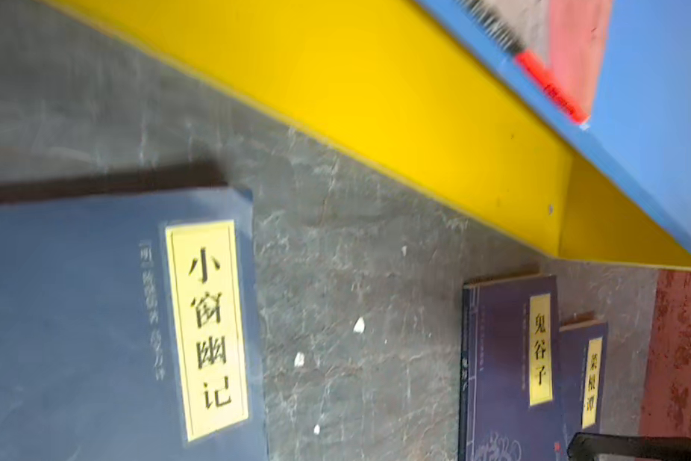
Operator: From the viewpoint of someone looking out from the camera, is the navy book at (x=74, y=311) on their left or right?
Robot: left
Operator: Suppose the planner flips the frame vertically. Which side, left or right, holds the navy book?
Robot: left
